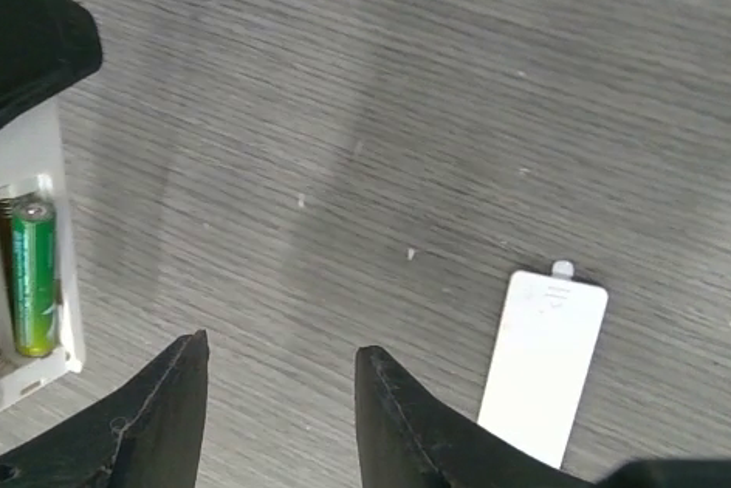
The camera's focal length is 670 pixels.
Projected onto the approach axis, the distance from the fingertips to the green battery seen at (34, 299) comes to 2 cm.
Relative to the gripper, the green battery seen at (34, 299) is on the left.
